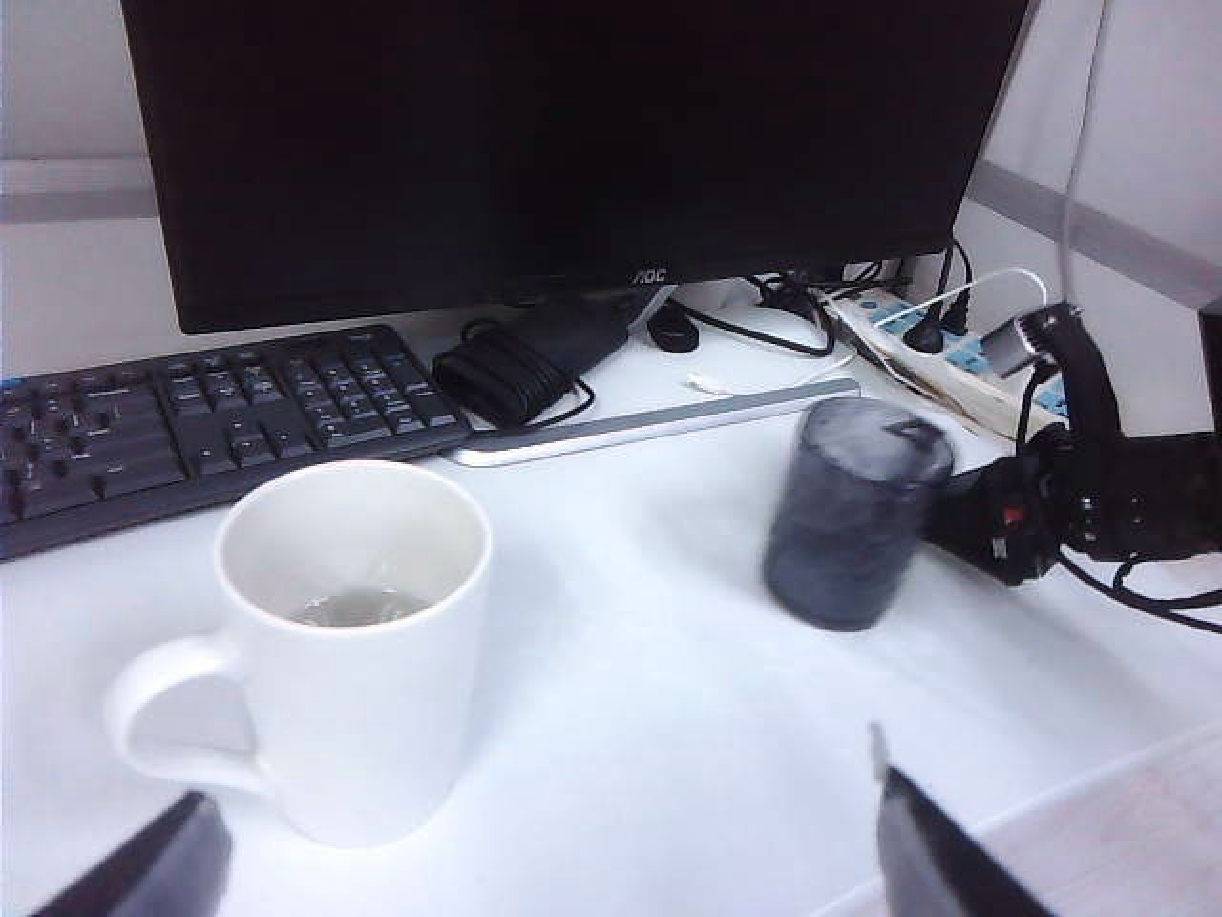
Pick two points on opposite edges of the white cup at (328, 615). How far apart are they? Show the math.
Physical size ≈ 12.3 cm
Edge pixels: (259, 794), (389, 463)
Size in pixels = √((389 - 259)² + (794 - 463)²) = 356 px
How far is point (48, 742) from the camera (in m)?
0.336
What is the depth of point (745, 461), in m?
0.561
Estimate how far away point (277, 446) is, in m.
0.461
